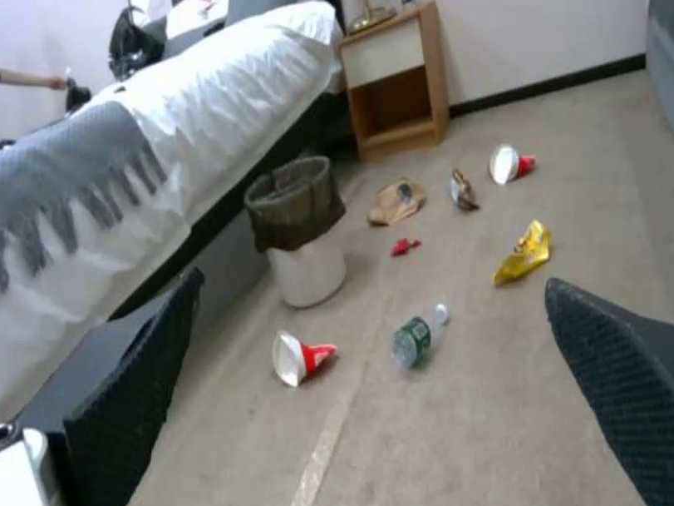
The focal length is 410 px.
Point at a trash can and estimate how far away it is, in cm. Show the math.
Pixel: (294, 205)
Opposite edges: (256, 248), (336, 221)
Size in the image = √((336 - 256)² + (248 - 221)²) = 84 px
Physical size ≈ 21.8 cm
Distance = focal length × physical size / size in the image = 410 × 21.8 / 84 = 106.4 cm
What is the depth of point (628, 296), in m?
0.798
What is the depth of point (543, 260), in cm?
96.5
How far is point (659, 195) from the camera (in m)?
1.017
